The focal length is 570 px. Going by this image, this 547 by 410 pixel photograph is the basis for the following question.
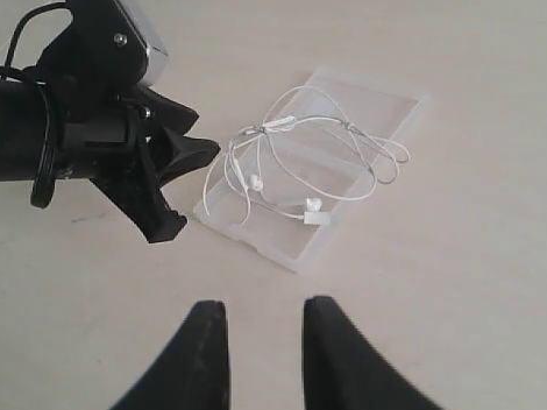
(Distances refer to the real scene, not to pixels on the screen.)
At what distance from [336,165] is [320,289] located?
0.113 m

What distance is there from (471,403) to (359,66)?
319 mm

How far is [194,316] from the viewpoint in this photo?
10.8 cm

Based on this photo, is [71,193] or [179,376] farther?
[71,193]

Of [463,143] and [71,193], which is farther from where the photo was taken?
[71,193]

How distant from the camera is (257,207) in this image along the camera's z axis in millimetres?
468

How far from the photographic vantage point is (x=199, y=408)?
80 mm

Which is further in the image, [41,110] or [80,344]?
[80,344]

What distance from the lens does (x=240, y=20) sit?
64.9cm

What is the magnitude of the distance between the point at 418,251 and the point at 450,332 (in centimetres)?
6.3

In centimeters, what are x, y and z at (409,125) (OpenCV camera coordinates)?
(11.2, -6.6, 47.8)

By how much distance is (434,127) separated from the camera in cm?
46.9

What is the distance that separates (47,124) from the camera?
0.919 feet

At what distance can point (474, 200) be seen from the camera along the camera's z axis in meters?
0.416

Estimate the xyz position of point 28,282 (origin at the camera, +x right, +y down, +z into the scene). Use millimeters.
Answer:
(-213, 67, 499)

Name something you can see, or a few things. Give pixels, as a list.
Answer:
- clear case (379, 112)
- white earphone cable (292, 157)

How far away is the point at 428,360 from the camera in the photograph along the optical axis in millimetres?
358

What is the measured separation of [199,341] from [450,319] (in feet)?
0.991
